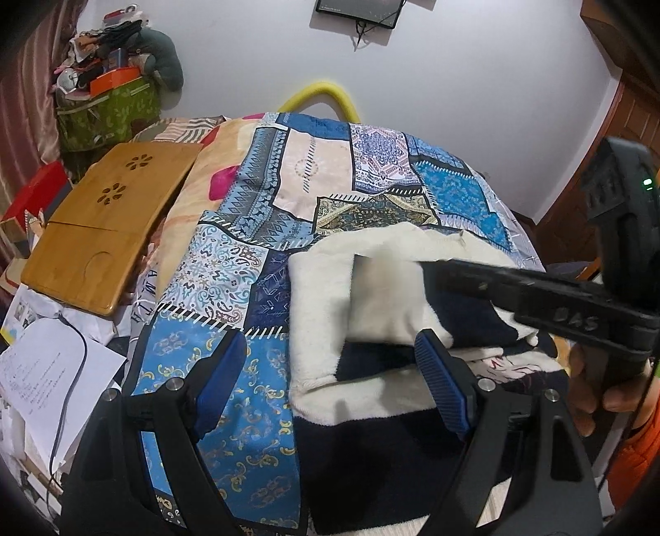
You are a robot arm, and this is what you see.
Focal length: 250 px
Question: Going by depth from the camera, is pixel 266,67 the nearer one relative to the patchwork bedspread near 231,264? Return JSON.
Answer: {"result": false}

Question: pixel 342,113 vs pixel 130,233, which is further away
Return JSON.
Answer: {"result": "pixel 342,113"}

Question: Pixel 218,377 and pixel 409,231: which one is nearer to the camera? Return JSON.
Answer: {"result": "pixel 218,377"}

Question: What's the distance to pixel 233,208 from the camera position? Measure in centimetres. Return JSON.
Answer: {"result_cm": 41.8}

Question: Where along the depth axis is pixel 227,310, counting from the camera? Measure in centimetres. Return JSON.
Answer: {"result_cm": 28.2}

